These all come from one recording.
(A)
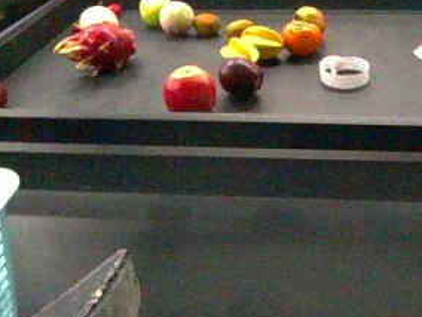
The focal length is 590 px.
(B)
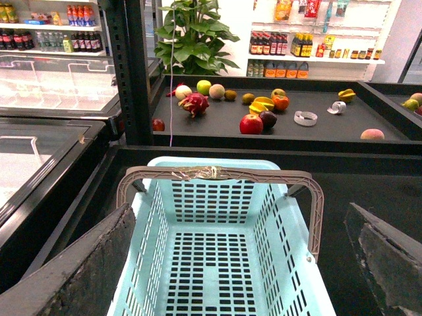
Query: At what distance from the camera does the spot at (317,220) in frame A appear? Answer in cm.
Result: Approximately 80.1 centimeters.
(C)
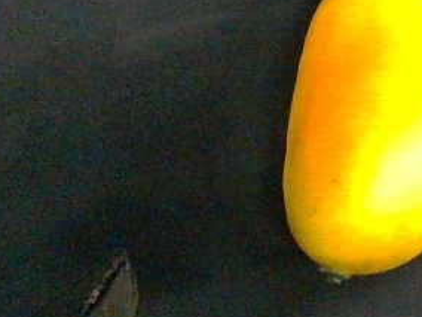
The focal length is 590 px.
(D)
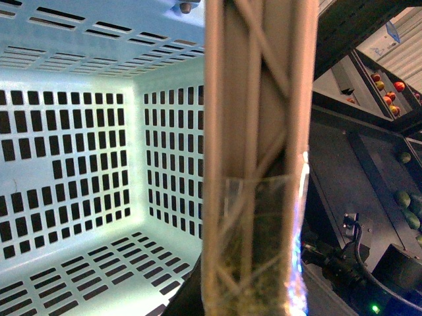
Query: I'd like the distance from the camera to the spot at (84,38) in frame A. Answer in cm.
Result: Approximately 123.6 centimeters.
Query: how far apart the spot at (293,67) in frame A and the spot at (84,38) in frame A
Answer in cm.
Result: They're about 42.6 centimeters apart.
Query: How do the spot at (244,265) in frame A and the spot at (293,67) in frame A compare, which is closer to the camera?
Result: The spot at (244,265) in frame A sits closer.
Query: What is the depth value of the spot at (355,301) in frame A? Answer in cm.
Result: Roughly 67.2 centimeters from the viewpoint.
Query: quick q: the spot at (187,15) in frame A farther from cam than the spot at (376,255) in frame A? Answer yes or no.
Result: yes
